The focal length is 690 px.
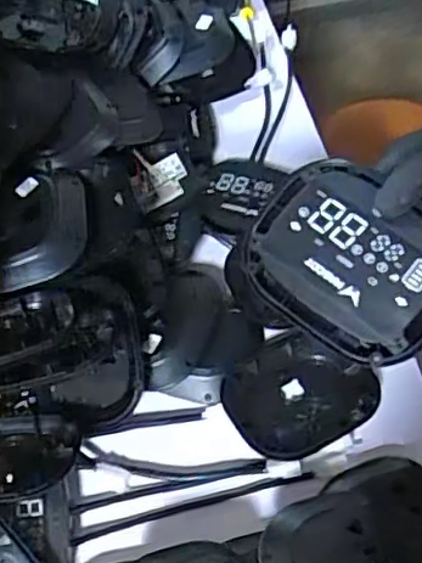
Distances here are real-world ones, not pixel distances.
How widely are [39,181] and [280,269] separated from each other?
297mm

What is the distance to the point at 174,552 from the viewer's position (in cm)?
53.4

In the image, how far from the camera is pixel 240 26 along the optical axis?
967 mm

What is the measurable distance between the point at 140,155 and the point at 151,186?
0.040 m

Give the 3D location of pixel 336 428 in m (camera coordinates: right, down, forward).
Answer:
(0.114, 0.134, 0.633)

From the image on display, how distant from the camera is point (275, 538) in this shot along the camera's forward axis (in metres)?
0.547

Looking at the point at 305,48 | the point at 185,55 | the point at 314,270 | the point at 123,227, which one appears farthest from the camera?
the point at 305,48

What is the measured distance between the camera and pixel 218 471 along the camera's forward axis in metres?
0.630

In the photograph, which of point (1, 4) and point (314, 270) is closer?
point (314, 270)

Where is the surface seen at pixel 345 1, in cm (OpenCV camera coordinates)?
(33.5, -69.6, 175.4)

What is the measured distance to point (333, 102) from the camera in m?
1.808

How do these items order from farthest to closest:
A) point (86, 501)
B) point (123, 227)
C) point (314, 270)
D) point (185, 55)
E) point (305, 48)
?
point (305, 48), point (185, 55), point (123, 227), point (86, 501), point (314, 270)

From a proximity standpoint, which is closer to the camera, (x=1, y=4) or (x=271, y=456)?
(x=271, y=456)

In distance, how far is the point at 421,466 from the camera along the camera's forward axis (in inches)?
24.48

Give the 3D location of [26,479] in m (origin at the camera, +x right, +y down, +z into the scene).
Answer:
(-0.167, 0.179, 0.617)

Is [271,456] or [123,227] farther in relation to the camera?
[123,227]

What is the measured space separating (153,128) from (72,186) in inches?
5.78

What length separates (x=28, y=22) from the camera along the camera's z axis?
75.7 cm

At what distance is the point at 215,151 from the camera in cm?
84.9

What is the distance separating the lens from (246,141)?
0.866 metres

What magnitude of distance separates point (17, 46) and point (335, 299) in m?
0.441

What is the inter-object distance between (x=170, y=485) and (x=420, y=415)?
23.7cm

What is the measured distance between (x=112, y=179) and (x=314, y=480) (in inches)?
13.98
